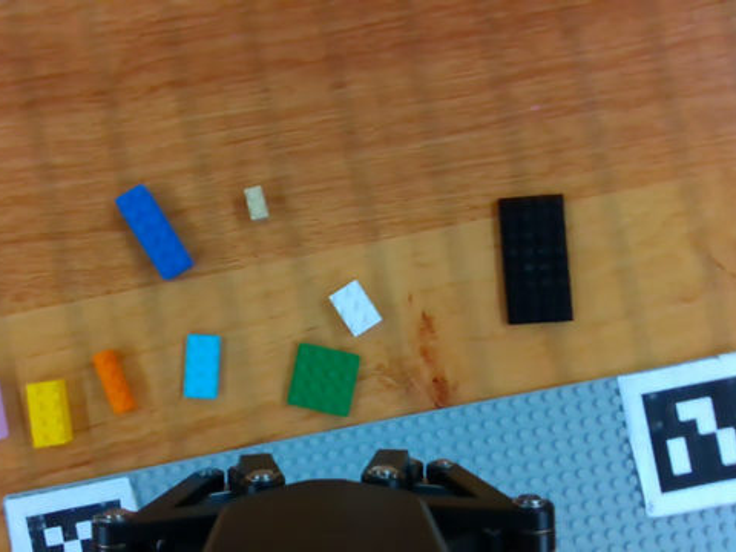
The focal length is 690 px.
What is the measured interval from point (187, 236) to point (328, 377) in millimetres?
101

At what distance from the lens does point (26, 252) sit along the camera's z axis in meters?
0.35

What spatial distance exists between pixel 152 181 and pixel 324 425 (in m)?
0.15

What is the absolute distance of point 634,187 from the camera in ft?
1.16

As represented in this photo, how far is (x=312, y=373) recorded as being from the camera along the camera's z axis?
1.128 feet

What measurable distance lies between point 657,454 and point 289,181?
0.738 ft

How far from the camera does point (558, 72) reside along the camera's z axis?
35.3 cm

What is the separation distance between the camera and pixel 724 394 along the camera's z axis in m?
0.35

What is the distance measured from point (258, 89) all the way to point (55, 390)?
0.594 feet

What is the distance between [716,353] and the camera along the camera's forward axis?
0.35 m

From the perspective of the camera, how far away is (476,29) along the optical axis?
0.35 m

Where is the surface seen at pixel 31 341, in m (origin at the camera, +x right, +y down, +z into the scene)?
(-0.171, 0.033, 0.345)

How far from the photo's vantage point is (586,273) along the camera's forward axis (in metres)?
0.35

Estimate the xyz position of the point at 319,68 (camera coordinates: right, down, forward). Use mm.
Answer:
(-25, -105, 352)

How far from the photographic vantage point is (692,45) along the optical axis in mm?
355

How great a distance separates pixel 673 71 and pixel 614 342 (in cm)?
13.7

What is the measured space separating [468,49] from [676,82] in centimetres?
10.4

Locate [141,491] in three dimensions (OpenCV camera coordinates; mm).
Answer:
(-113, 108, 340)
